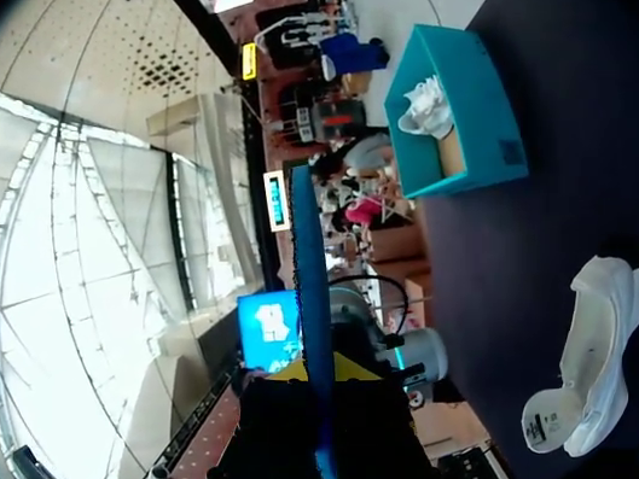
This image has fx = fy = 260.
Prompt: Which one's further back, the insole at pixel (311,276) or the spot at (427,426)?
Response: The spot at (427,426), by depth.

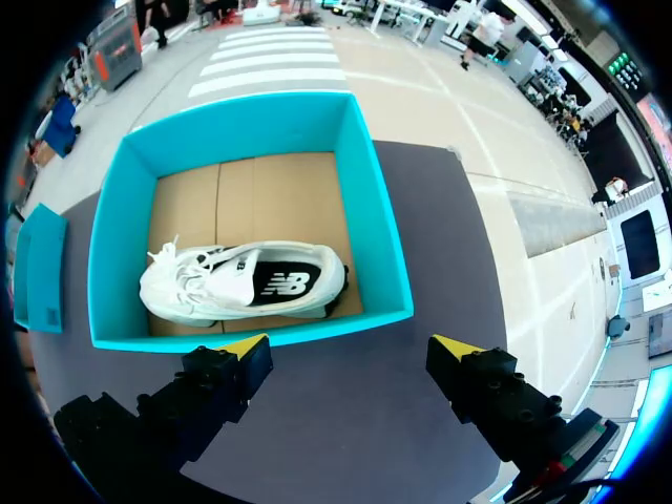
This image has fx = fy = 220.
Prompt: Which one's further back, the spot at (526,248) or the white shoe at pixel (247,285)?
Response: The spot at (526,248), by depth.

